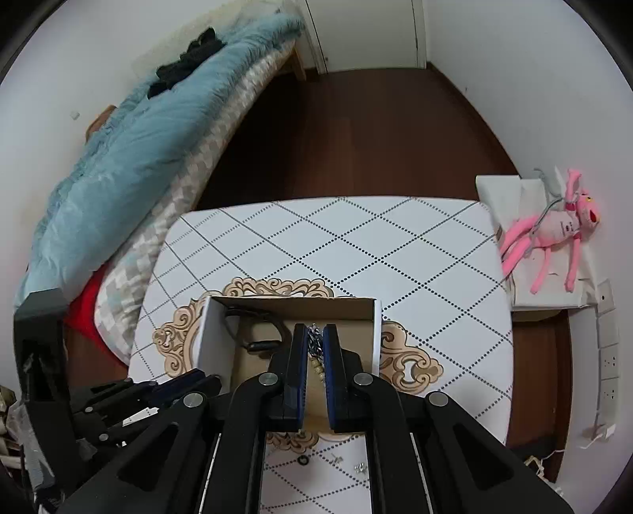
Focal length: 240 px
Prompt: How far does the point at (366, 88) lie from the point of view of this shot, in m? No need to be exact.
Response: 1.32 metres.

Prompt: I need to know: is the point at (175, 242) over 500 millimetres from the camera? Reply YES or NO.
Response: NO.

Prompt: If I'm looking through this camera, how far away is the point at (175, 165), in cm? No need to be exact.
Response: 47 centimetres.

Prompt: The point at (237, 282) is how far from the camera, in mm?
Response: 333 millimetres.

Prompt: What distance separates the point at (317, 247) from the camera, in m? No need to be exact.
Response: 0.33 metres.

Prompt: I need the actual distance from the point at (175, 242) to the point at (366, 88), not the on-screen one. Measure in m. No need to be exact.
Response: 1.63 metres.

